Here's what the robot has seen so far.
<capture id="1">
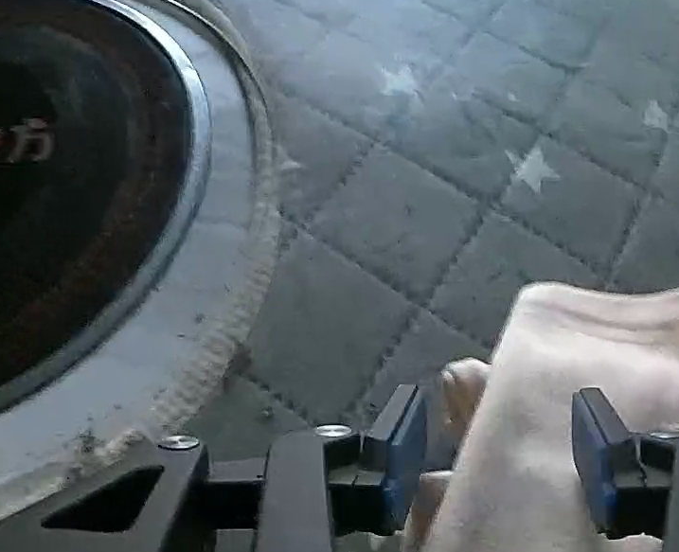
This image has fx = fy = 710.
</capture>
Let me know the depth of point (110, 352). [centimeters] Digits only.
22.0

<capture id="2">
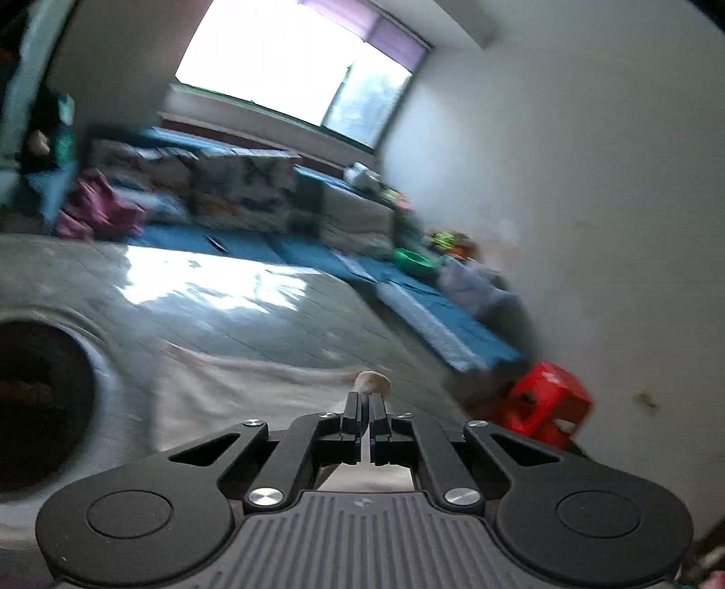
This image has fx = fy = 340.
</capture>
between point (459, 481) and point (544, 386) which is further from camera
point (544, 386)

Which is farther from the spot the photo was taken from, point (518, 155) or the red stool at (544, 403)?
point (518, 155)

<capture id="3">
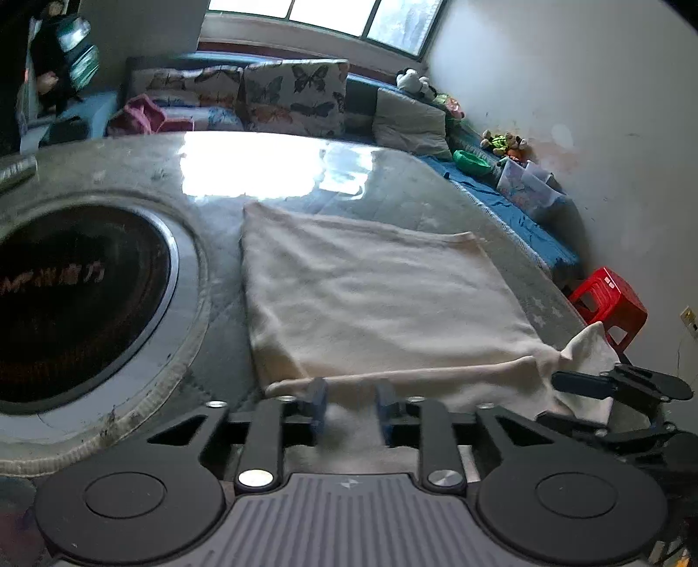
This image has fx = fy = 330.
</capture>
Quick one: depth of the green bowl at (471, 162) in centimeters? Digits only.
181.9

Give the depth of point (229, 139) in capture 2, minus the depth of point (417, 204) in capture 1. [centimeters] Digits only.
156.7

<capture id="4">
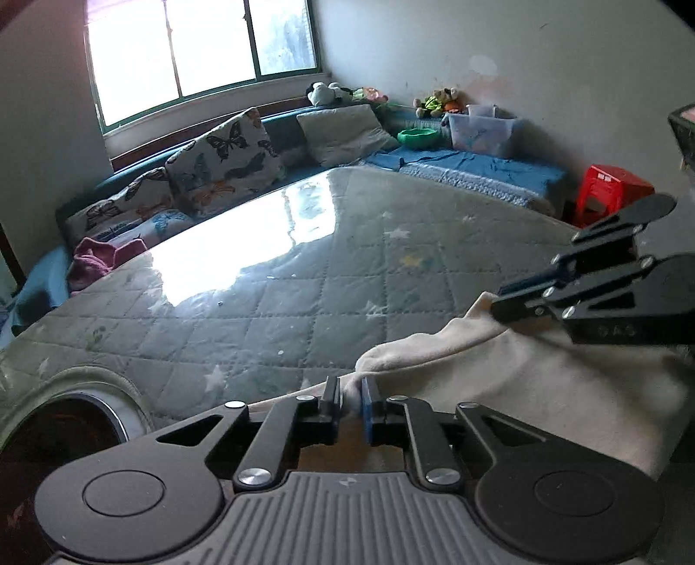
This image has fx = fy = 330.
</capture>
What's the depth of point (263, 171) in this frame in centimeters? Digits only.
163.4

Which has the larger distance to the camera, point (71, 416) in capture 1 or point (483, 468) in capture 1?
point (71, 416) in capture 1

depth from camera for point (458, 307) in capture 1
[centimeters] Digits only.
24.2

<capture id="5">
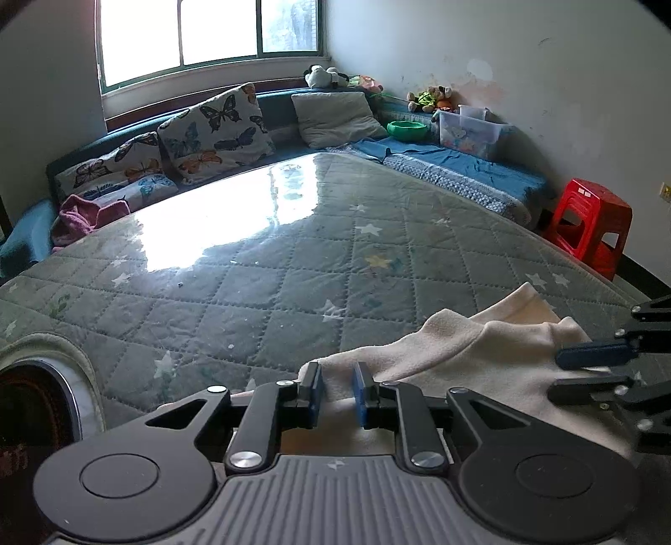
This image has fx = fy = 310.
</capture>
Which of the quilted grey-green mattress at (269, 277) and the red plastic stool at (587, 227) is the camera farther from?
red plastic stool

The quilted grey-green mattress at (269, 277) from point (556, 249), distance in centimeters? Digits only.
33.4

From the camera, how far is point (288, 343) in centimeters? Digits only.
21.3

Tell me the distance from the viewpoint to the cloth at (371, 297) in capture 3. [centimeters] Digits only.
26.7

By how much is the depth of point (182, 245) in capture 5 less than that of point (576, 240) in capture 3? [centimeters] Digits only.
132.6

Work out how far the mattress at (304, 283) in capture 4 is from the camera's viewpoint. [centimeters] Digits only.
29.3

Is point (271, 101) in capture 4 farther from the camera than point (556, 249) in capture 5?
Yep

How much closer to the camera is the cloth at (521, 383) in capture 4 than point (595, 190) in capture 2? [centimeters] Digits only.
143.2

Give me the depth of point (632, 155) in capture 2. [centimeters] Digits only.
137.0

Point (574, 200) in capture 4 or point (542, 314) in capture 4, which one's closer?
point (542, 314) in capture 4

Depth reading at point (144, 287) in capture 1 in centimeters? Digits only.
23.5

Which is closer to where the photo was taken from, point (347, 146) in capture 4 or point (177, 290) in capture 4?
point (177, 290) in capture 4

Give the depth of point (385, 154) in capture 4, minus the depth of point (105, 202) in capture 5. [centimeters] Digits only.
69.9

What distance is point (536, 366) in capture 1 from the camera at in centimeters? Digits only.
19.1

